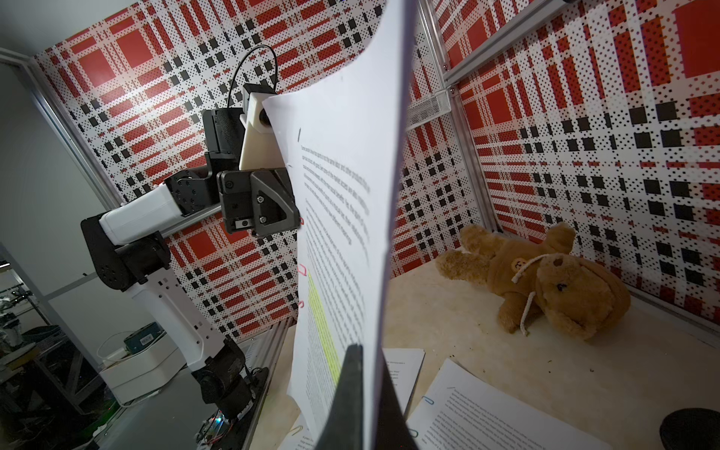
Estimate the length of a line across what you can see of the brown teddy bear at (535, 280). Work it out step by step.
Actual size ≈ 20.4 cm
Edges: (499, 322), (575, 235)
Size in pixels = √((575 - 499)² + (322 - 235)²) = 116 px
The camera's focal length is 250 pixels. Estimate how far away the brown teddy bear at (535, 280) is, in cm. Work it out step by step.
Depth = focal length × actual size / size in pixels = 250 × 20.4 / 116 = 44.0 cm
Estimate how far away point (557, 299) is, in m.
0.394
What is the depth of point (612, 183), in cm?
42.4
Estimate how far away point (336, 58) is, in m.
0.710
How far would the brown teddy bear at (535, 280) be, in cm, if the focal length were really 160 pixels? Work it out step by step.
Depth = focal length × actual size / size in pixels = 160 × 20.4 / 116 = 28.1 cm
